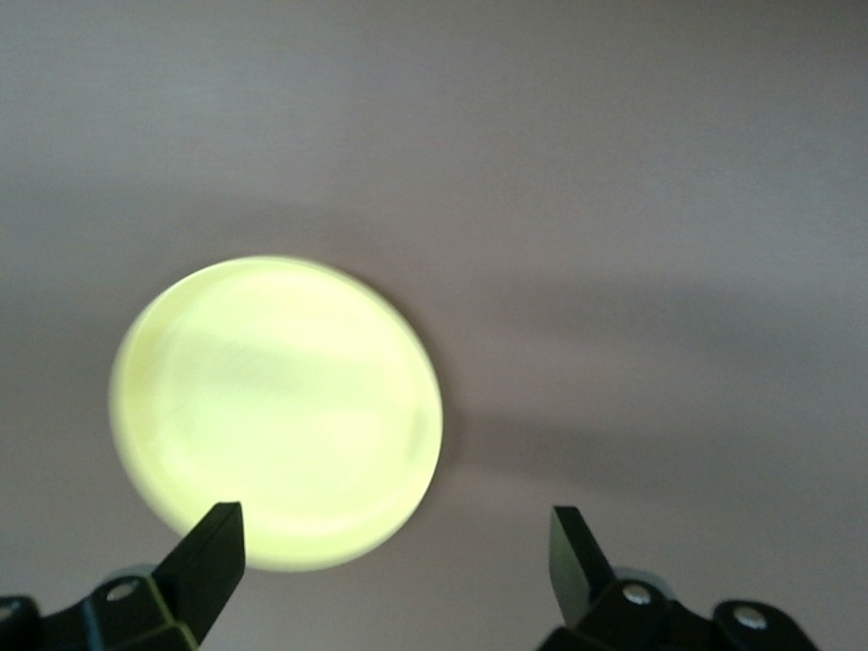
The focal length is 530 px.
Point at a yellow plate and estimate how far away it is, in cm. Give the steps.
Pixel: (275, 389)
Edge pixels: (125, 339), (429, 480)
Size in pixels = √((429 - 125)² + (480 - 339)²) = 335 px
Actual size ≈ 18.7 cm
Depth = focal length × actual size / size in pixels = 530 × 18.7 / 335 = 29.6 cm
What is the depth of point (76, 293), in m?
0.30
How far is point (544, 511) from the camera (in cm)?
31.8
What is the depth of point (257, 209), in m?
0.28
